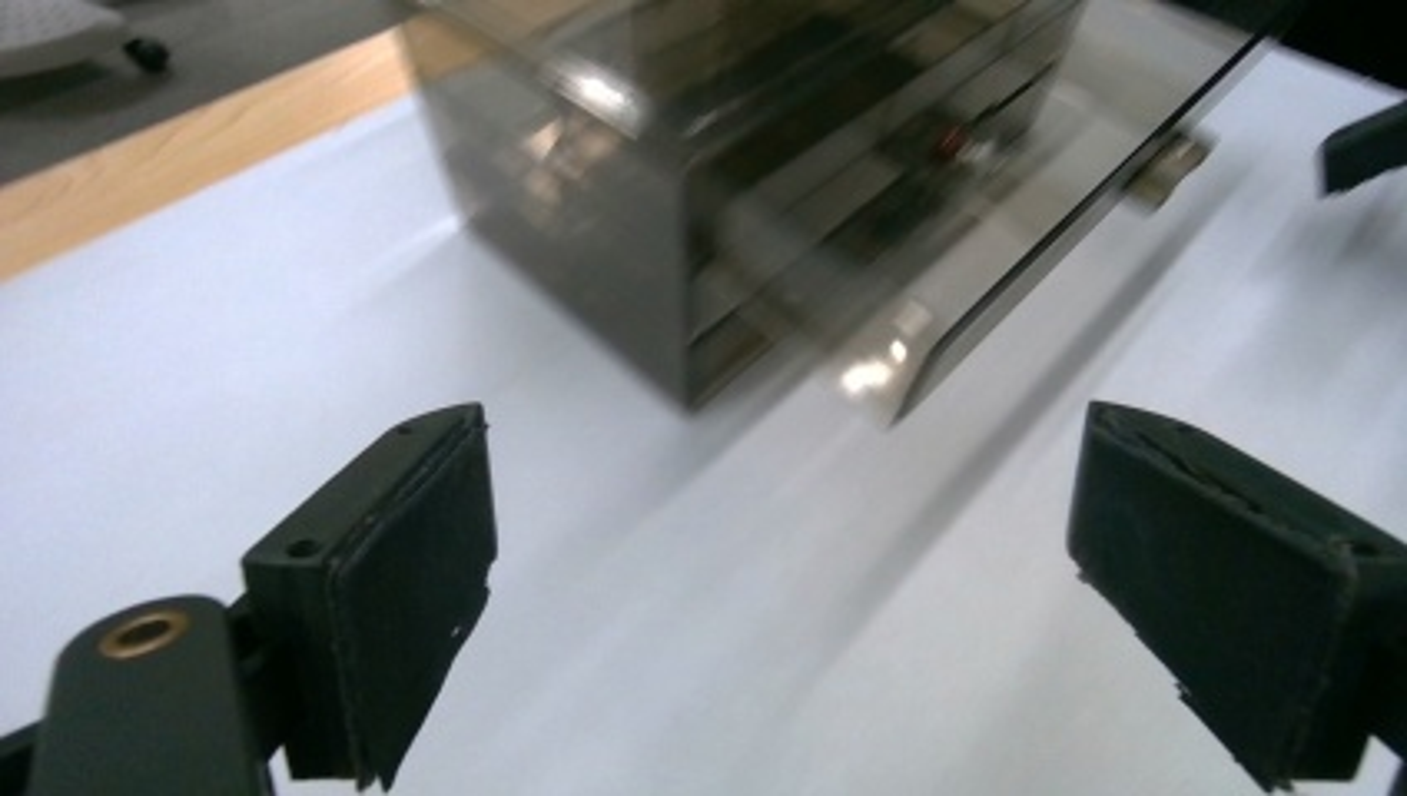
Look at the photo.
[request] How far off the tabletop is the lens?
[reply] roughly 211 mm
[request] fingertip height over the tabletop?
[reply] roughly 112 mm
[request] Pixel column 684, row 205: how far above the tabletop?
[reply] roughly 95 mm
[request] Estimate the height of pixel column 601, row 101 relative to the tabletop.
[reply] roughly 106 mm
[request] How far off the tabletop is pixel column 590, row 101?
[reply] roughly 106 mm
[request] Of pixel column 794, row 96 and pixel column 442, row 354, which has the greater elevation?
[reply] pixel column 794, row 96
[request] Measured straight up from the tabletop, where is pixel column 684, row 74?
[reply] roughly 104 mm
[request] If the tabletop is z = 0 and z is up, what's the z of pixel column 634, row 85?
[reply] roughly 105 mm
